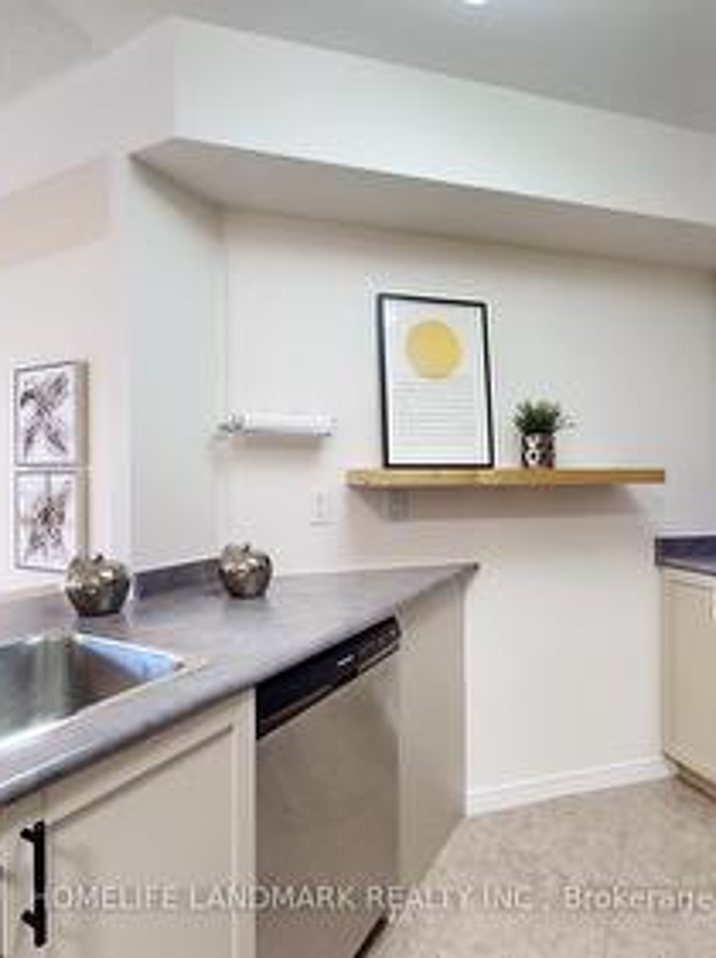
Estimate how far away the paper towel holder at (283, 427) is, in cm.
228.3
